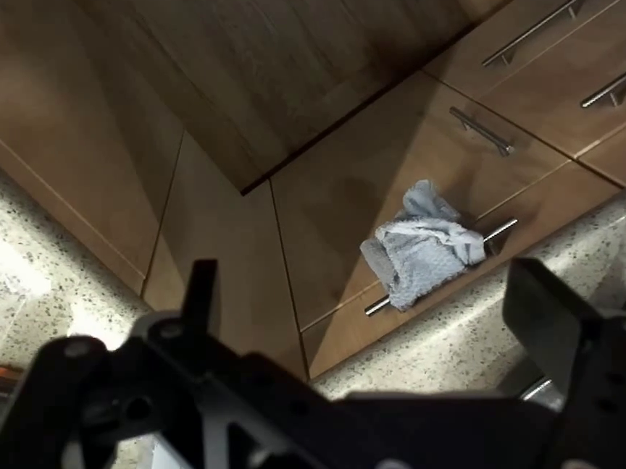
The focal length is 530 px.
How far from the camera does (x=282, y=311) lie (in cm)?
77.9

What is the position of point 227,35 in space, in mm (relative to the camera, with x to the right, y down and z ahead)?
(-181, -419, 1099)

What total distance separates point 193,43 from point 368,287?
27.67 inches

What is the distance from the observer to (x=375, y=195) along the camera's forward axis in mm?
860

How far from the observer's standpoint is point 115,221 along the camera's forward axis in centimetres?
59.0

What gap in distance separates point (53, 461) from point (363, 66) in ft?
3.85

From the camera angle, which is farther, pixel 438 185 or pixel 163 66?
pixel 163 66

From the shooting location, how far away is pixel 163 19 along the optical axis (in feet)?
3.50

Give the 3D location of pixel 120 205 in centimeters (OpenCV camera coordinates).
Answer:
(-23.4, -3.6, 62.9)

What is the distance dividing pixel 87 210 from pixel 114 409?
1.605 ft

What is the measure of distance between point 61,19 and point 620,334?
3.196 ft

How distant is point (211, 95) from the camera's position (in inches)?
45.28

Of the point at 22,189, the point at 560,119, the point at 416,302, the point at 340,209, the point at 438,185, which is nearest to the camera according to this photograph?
the point at 22,189

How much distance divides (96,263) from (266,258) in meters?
0.46

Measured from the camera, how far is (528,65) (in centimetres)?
86.8

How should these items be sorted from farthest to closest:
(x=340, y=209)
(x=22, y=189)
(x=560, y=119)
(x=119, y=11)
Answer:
1. (x=119, y=11)
2. (x=340, y=209)
3. (x=560, y=119)
4. (x=22, y=189)

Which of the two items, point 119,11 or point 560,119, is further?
point 119,11

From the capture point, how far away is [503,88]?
0.86m

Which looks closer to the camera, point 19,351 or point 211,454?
point 211,454

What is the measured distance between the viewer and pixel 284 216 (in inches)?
40.50

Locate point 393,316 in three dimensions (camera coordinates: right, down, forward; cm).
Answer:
(9.0, 9.3, 61.1)

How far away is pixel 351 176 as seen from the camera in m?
0.98

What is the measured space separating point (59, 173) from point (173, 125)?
565 millimetres
